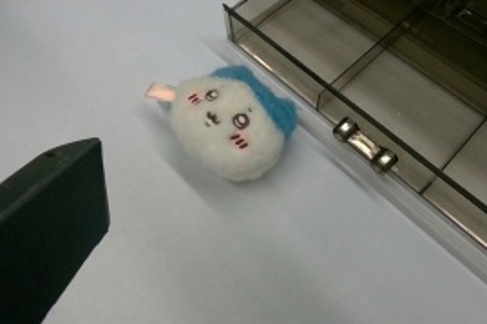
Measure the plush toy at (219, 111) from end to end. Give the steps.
Actual size ≈ 6.5 cm
Opposite edges: (182, 83), (279, 159)
Size in pixels = √((279 - 182)² + (159 - 83)²) = 123 px
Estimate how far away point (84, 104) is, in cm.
23.5
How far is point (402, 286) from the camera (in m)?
0.183
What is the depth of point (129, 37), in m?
0.262
